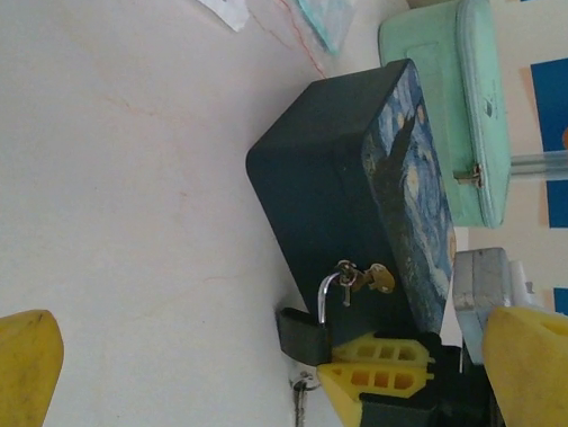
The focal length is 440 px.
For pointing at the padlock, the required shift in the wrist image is down.
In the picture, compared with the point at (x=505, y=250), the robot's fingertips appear lower.
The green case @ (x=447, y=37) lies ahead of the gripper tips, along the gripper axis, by 37.9 cm.
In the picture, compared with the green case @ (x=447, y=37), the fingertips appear lower.
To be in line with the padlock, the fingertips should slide 2.1 cm to the right.
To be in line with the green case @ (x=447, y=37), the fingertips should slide 17.7 cm to the right.
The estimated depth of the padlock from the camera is 25.8 cm.
